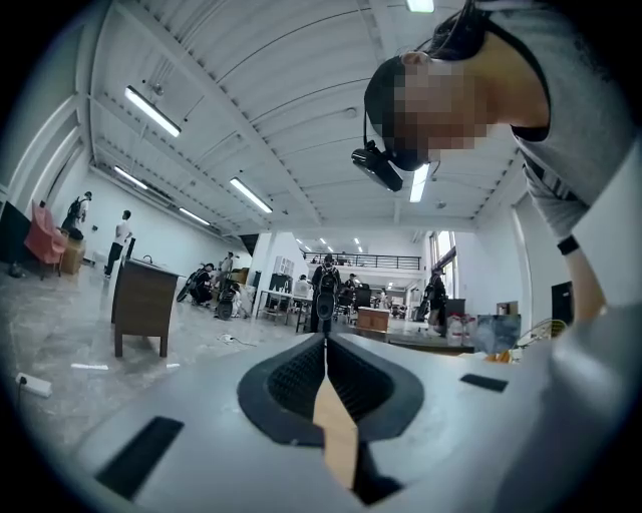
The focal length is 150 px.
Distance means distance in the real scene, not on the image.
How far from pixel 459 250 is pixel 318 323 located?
4234 millimetres

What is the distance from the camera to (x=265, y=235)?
5041 millimetres

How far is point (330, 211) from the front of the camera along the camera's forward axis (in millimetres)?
3594

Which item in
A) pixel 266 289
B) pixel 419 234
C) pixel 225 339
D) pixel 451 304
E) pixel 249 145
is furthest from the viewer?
pixel 419 234

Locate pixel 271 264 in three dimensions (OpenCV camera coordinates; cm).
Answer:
(-162.0, 17.1, 448.2)

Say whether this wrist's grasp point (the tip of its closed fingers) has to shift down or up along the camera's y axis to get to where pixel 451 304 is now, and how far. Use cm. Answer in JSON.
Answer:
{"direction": "down", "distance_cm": 93.9}

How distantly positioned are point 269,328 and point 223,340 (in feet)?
4.412

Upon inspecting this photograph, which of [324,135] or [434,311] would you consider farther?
[434,311]

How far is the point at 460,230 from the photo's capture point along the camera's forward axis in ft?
8.947

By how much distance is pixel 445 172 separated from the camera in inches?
70.97

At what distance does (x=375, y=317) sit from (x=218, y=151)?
4188mm

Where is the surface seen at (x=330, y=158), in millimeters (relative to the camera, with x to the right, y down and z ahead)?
(99, -1559, 2099)

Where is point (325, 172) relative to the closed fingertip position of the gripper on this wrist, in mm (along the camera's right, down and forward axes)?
(16, -1541, 2294)

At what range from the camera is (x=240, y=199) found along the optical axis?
351.5cm

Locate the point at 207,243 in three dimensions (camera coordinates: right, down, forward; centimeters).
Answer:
(-437.1, -54.5, 480.4)

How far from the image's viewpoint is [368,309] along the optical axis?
8.888ft

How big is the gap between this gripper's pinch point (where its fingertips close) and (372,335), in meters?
3.111

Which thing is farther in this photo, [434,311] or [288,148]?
[434,311]

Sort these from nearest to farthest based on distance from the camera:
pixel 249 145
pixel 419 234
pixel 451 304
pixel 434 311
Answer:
pixel 249 145 < pixel 451 304 < pixel 434 311 < pixel 419 234

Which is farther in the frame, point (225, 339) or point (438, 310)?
point (438, 310)

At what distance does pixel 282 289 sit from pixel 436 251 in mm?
6120

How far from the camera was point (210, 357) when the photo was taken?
1.137m

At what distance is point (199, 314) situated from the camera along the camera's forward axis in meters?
2.432

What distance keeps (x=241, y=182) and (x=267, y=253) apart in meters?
2.251

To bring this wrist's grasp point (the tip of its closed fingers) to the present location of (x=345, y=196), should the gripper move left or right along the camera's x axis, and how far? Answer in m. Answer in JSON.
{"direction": "right", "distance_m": 0.431}

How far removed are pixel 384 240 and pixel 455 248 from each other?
3155 mm

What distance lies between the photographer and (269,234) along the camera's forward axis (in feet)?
16.789
